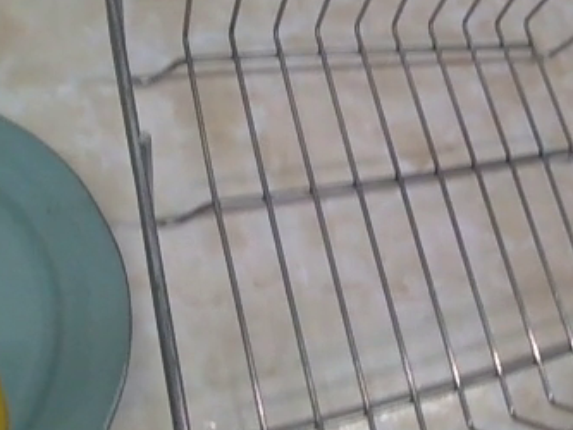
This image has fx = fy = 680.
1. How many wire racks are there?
One
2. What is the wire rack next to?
A teal plate
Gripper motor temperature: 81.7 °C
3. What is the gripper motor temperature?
81.7 °C
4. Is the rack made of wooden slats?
No, the rack is made of metal wire.
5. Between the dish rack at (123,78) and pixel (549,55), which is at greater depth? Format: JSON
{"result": "pixel (549,55)"}
